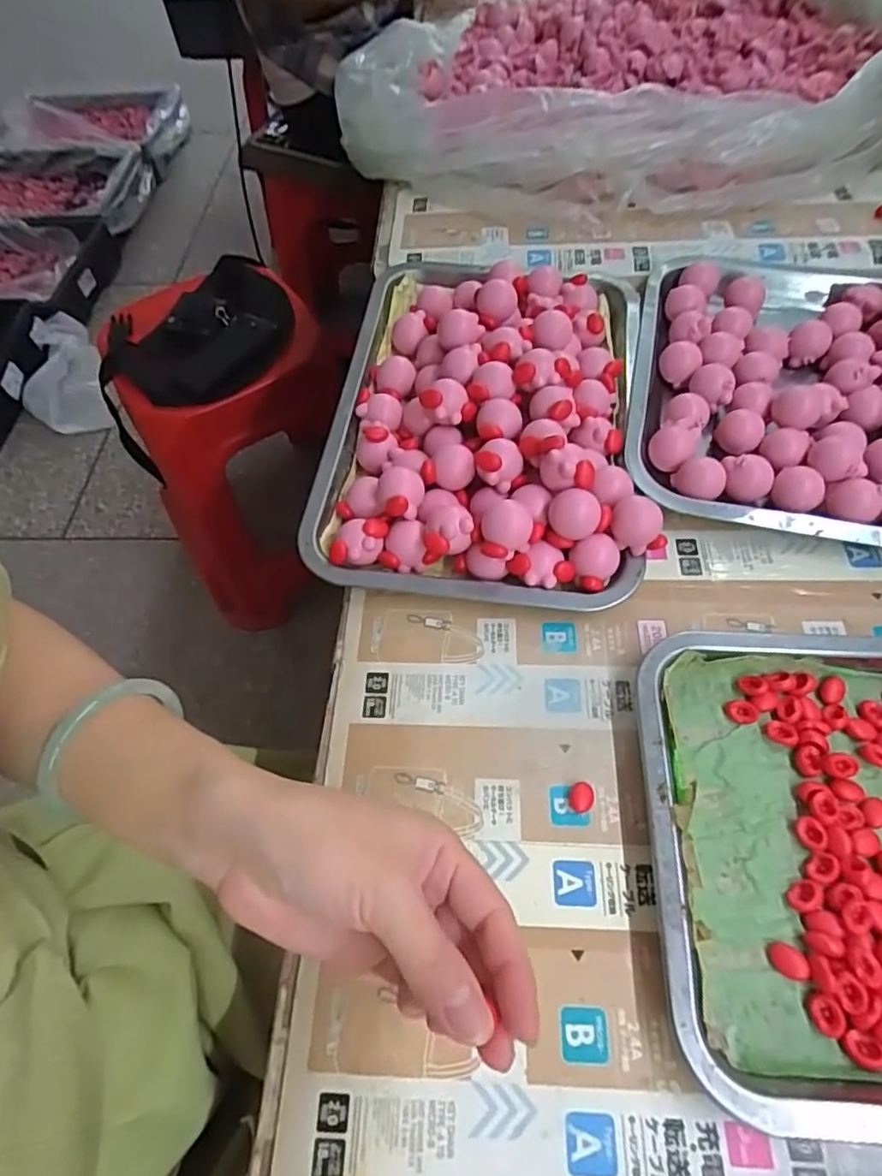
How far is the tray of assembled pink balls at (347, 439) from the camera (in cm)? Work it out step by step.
Endpoints: (465, 264), (465, 601)
Real size ≈ 23.3 cm
Apparent size = 601 - 264 = 337 px
Focal length ≈ 610 px
Distance from the camera = focal length × real size / apparent size = 610 × 23.3 / 337 = 42.2 cm
